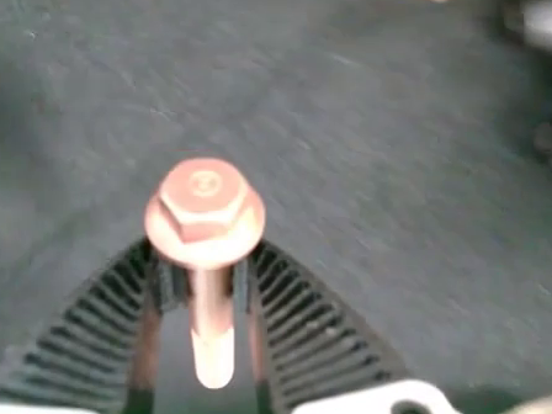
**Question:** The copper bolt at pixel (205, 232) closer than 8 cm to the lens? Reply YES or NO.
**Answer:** NO

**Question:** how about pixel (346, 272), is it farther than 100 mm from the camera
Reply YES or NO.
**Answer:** YES

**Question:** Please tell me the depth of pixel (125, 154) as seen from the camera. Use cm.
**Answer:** 19 cm

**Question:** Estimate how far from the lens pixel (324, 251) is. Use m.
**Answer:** 0.22 m

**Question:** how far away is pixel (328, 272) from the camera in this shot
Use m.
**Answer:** 0.22 m

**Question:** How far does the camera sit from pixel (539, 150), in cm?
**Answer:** 20 cm

